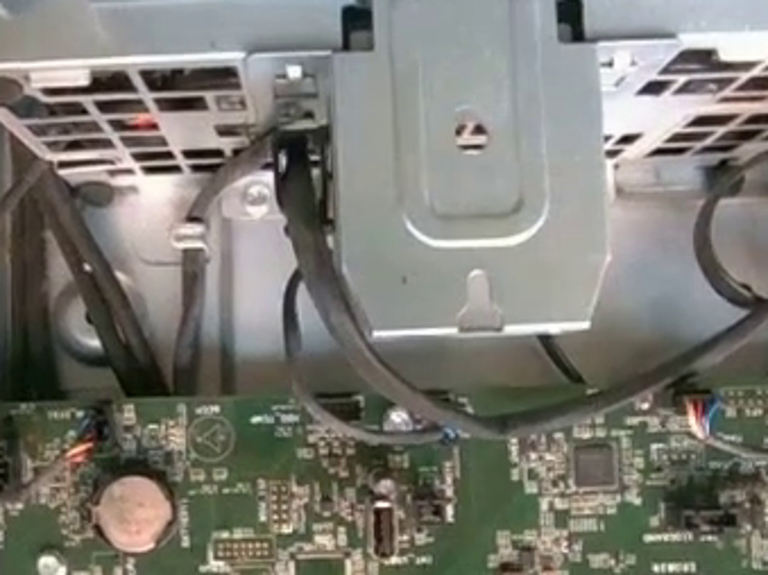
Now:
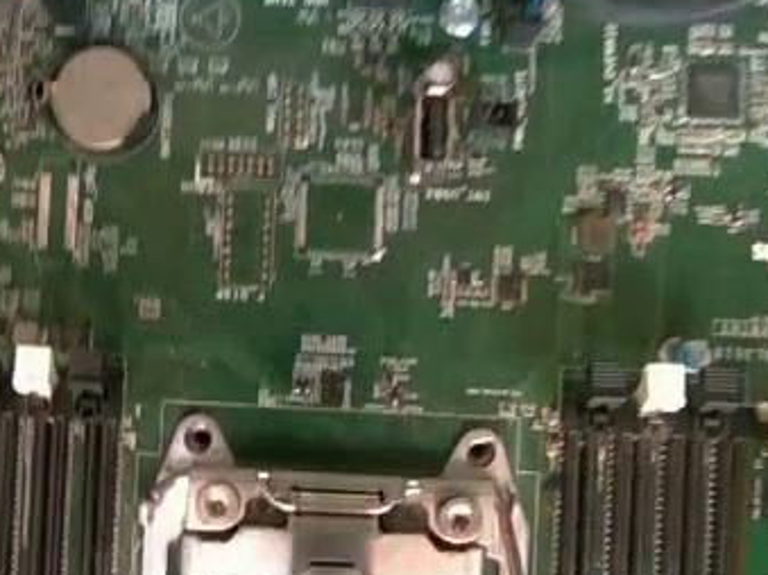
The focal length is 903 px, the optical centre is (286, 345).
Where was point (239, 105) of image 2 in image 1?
[238, 503]
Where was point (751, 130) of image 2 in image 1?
[624, 493]
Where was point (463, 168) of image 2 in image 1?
[410, 539]
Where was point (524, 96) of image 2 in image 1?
[452, 481]
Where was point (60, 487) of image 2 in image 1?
out of view
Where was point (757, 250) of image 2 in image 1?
out of view
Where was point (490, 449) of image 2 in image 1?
out of view
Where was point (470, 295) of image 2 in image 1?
out of view
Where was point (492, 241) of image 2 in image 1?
out of view
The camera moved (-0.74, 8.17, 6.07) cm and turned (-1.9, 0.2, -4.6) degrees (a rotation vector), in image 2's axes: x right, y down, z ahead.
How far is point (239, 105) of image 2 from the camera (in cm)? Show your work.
Same point in image 1: (238, 503)
Lens distortion: small
With the camera's turn undone = (238, 503) rotated by (1.9, -0.2, 4.6) degrees = (224, 468)
Shift in y = 468 - 105 = 363 px
Pixels from centre = 468 - 345 = 123 px
Depth = (focal length * move down - pixels from centre * move ahead) / shift = (903 * 8.17 - 123 * 6.07) / 363 = (7377.51 - 746.61) / 363 = 6630.9 / 363 = 18.3 cm
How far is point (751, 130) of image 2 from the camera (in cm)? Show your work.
Same point in image 1: (624, 493)
Lens distortion: small
With the camera's turn undone = (624, 493) rotated by (1.9, -0.2, 4.6) degrees = (607, 489)
Shift in y = 489 - 130 = 359 px
Pixels from centre = 489 - 345 = 144 px
Depth = (focal length * move down - pixels from centre * move ahead) / shift = (903 * 8.17 - 144 * 6.07) / 359 = (7377.51 - 874.08) / 359 = 6503.43 / 359 = 18.1 cm
